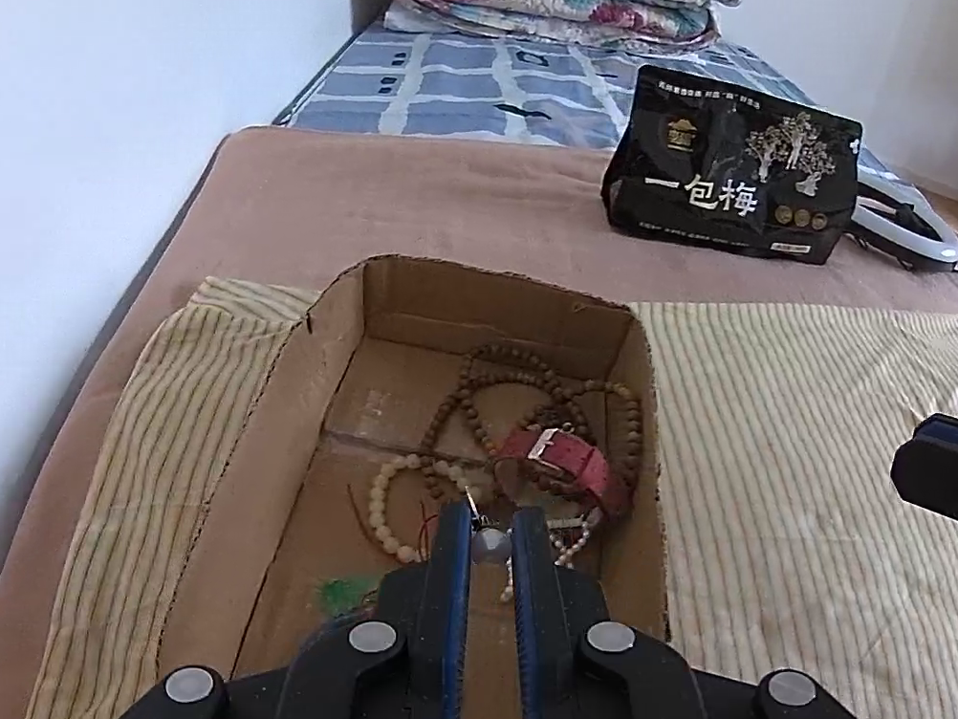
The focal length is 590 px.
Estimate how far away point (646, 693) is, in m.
0.07
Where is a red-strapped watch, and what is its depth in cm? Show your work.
Location: (555, 453)
Opposite edges: (496, 455), (622, 480)
Size in pixels = sqrt((622 - 496)^2 + (480 - 455)^2) = 128 px
Physical size: about 5.8 cm
Distance from the camera = focal length * physical size / size in pixels = 590 * 5.8 / 128 = 26.7 cm
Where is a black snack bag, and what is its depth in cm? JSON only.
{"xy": [720, 164], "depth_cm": 46.2}
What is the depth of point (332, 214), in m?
0.48
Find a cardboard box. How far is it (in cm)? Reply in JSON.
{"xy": [353, 388], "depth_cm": 32.9}
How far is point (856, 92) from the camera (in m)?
1.50
